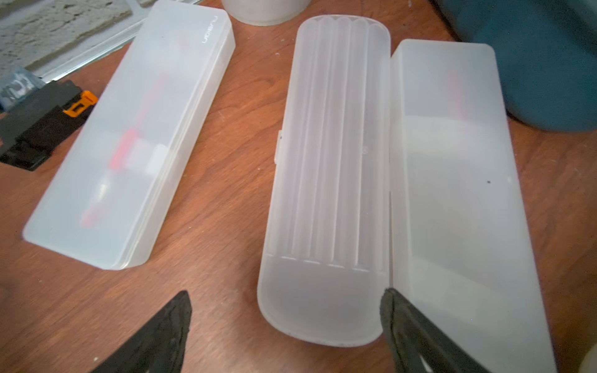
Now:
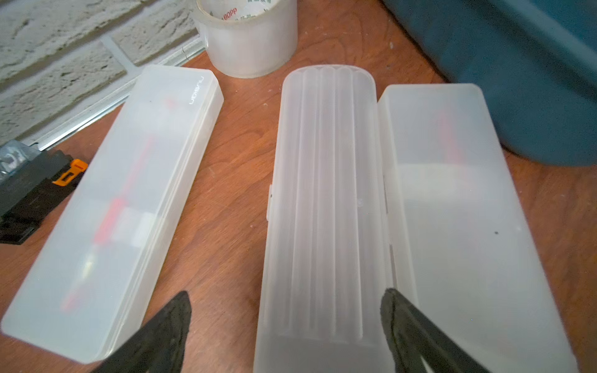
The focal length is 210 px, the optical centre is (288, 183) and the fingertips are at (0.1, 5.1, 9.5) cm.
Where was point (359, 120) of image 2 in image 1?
[372, 72]
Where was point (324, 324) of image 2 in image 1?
[324, 250]
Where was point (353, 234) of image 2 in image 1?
[356, 179]
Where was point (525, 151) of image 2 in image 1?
[525, 115]
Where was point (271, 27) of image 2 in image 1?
out of view
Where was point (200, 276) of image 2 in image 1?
[208, 210]
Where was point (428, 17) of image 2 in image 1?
out of view
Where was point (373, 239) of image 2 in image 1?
[374, 184]
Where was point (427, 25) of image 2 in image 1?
out of view
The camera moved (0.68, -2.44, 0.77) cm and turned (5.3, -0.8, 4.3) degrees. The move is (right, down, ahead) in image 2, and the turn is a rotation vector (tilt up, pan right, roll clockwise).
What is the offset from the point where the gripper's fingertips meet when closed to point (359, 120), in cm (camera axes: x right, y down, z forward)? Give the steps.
In image 1: (372, 72)
Lens distortion: small, but non-square pixels can throw off triangulation
Depth ≈ 16.1 cm
Right of the camera ≈ 5.5 cm
Down from the camera ≈ -4.5 cm
From the fingertips = (right, down, depth) - fingertips = (5.5, -4.5, 16.1) - (0.1, 5.1, 9.5) = (5.4, -9.6, 6.6) cm
If I closed now, would that point be between the fingertips? no
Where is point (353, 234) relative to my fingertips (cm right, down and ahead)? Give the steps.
In image 1: (356, 179)
Lens distortion: small
With the camera's turn undone = (356, 179) rotated by (-5.3, 0.8, -4.3) degrees = (360, 193)
Shift in y = 193 - 234 = -41 px
Pixels from centre = 193 - 183 = 10 px
Depth = (focal length × move down - pixels from centre × move ahead) / shift = (210 × (-2.44) - 10 × 0.77) / (-41) = (-512.4 - 7.7) / (-41) = -520.1 / (-41) = 12.7 cm
Right of the camera ≈ 4.0 cm
Down from the camera ≈ 2.9 cm
From the fingertips = (right, down, depth) - fingertips = (4.0, 2.9, 12.7) - (0.1, 5.1, 9.5) = (3.9, -2.2, 3.2) cm
If I closed now, would that point be between the fingertips? no
